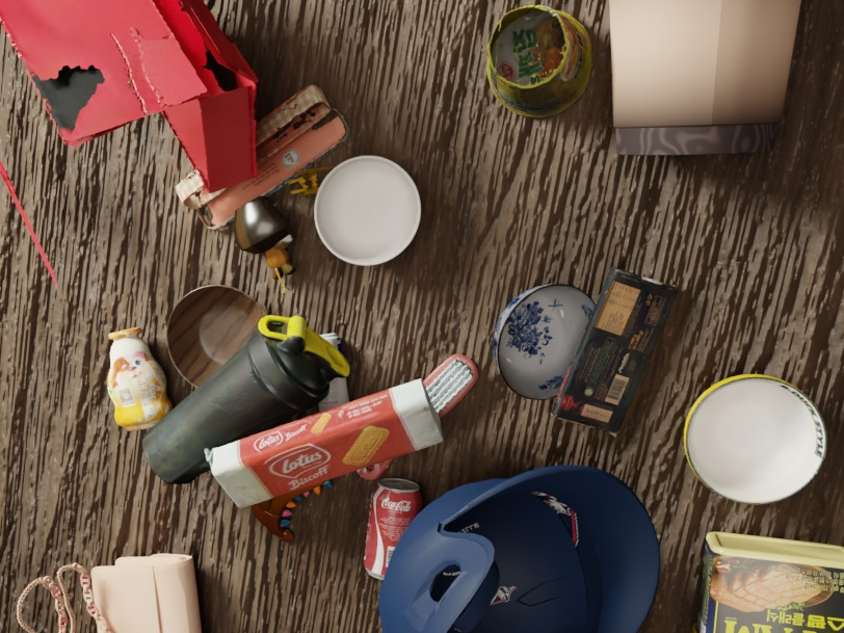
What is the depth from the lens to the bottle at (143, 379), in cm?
103.4
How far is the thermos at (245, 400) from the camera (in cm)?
96.2
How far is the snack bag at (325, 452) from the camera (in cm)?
93.5
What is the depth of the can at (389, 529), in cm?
98.7
